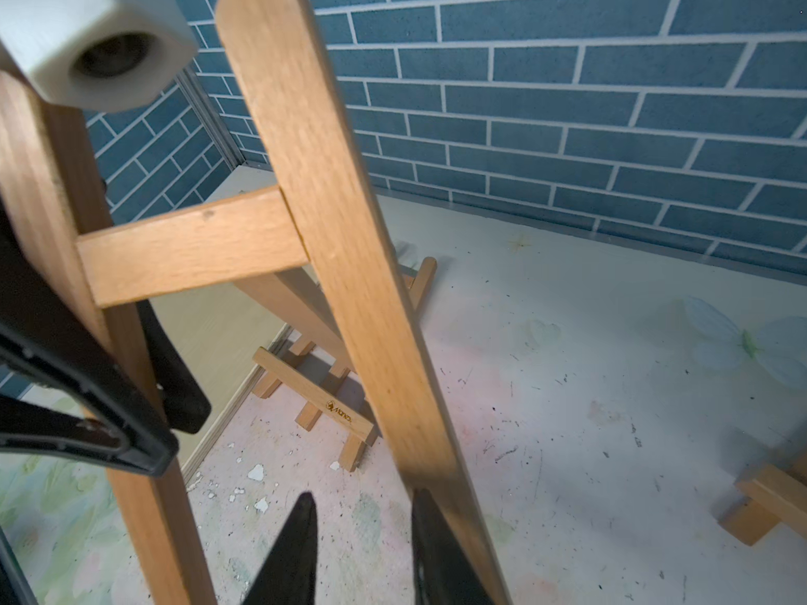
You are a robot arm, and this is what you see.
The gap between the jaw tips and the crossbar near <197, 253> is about 7.5 cm.
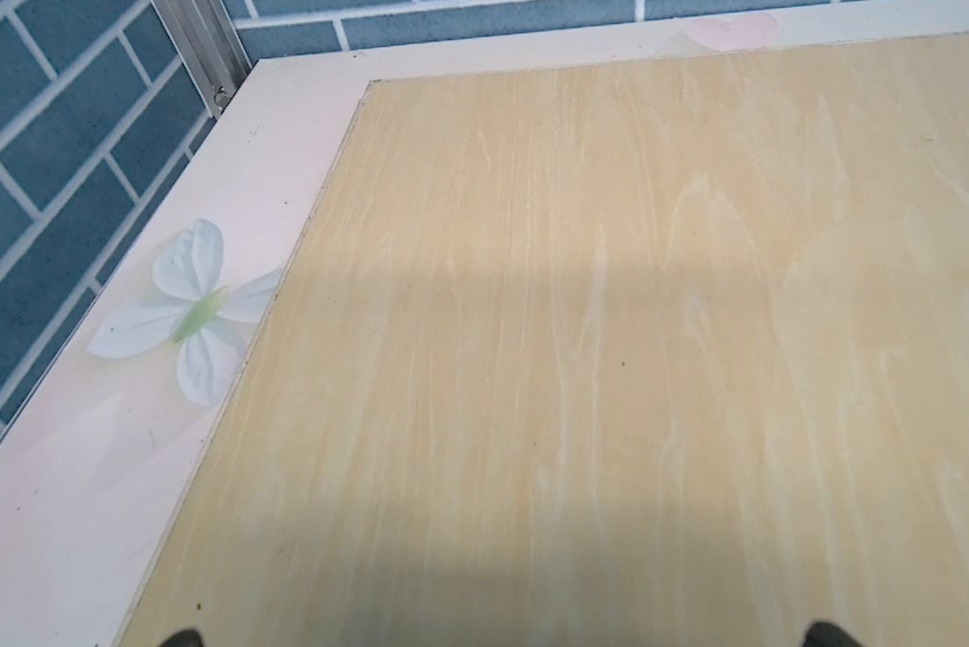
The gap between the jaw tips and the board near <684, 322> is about 13.2 cm.
